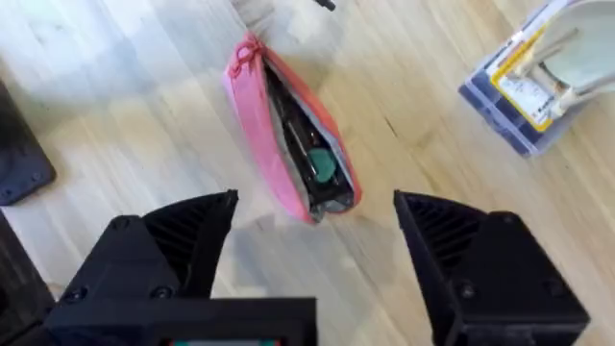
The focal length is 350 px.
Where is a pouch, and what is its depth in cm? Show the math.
Location: (302, 139)
Opposite edges: (251, 33), (324, 212)
Apparent span = sqrt((324 - 251)^2 + (212 - 33)^2) = 193 px
Actual span: about 20.8 cm
Depth = focal length * actual span / apparent span = 350 * 20.8 / 193 = 37.7 cm
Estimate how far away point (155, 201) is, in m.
0.423
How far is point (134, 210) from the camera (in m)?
0.420
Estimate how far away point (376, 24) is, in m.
0.474
